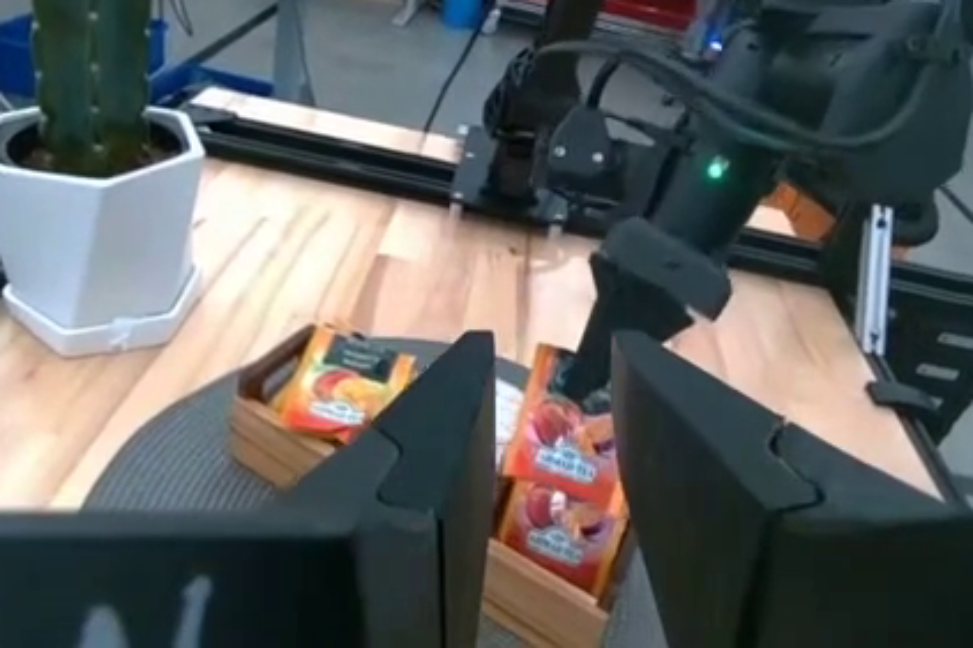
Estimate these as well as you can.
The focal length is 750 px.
Q: Could you estimate how far the tray at <552, 614> is from the camera?
A: Approximately 15 inches
